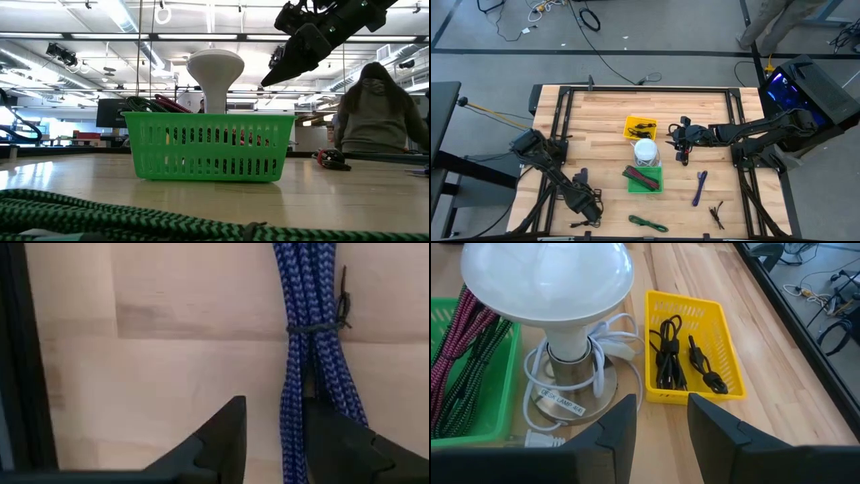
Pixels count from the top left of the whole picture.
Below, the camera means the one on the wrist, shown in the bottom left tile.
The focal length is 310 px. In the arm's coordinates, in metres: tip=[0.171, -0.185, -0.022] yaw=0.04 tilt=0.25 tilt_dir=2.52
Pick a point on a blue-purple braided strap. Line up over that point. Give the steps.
Blue-purple braided strap: at (326, 294)
Spot straight below the gripper: (278, 412)
Error right in the picture ≈ 0.015 m
Error up in the picture ≈ 0.040 m
Picture right, in the arm's axes = (cos(yaw), sin(yaw)) = (cos(0.04), sin(0.04)) = (0.999, 0.040)
Picture up, in the arm's axes = (-sin(yaw), cos(yaw)) = (-0.040, 0.999)
Move = error right · picture right + error up · picture up = 0.015 · (0.999, 0.040) + 0.040 · (-0.040, 0.999) = (0.013, 0.041) m
New position = tip + move = (0.171, -0.185) + (0.013, 0.041) = (0.184, -0.144) m
Length of the move = √(0.013² + 0.041²) = 0.043 m
Lined up to begin with (within 0.02 m)? 0.043 ≥ 0.02, so no
